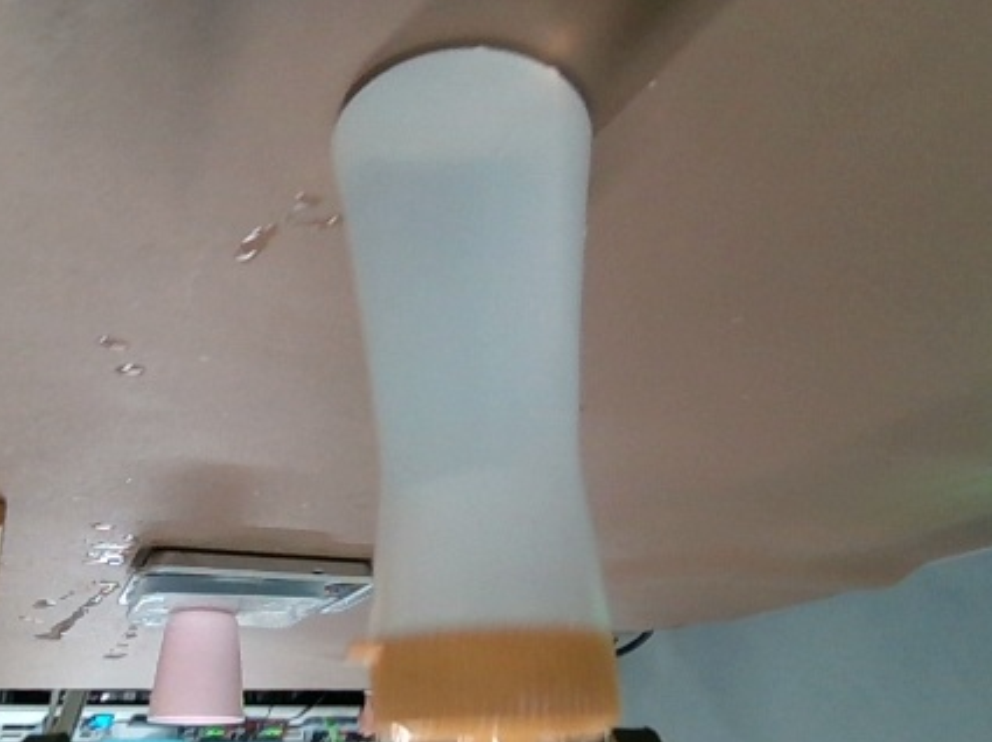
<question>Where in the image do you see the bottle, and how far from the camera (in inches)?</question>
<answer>(x=474, y=456), 7.5 in</answer>
